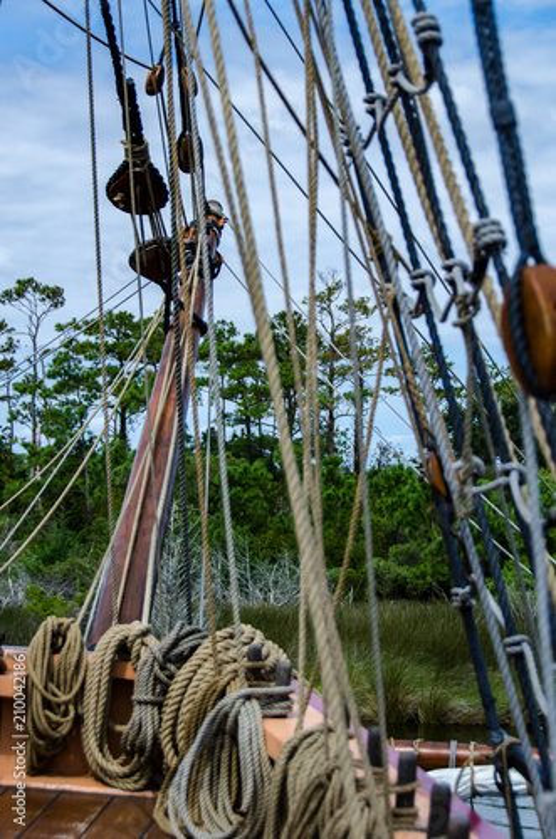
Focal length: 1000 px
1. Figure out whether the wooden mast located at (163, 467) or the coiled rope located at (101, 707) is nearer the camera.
the coiled rope
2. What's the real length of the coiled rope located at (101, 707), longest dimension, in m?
0.54 m
